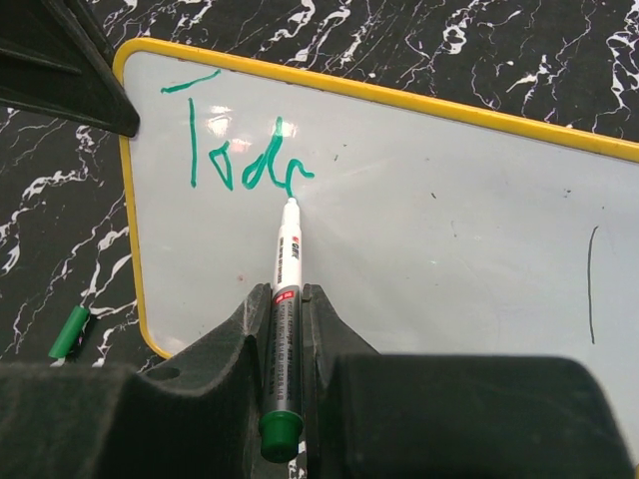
Could you check which is nearer to the camera, the surface at (154, 274) or the surface at (44, 38)?
=> The surface at (44, 38)
Tell me if the surface at (54, 86) is farther away than the surface at (164, 321). Answer yes or no.
=> No
Range to the surface at (343, 258) in centimetres?
=> 21.1 cm
What's the depth to the surface at (122, 79) in centimetres?
=> 20.8 cm
What is the distance between the camera and the surface at (322, 201) in centimetres?
=> 20.0 cm
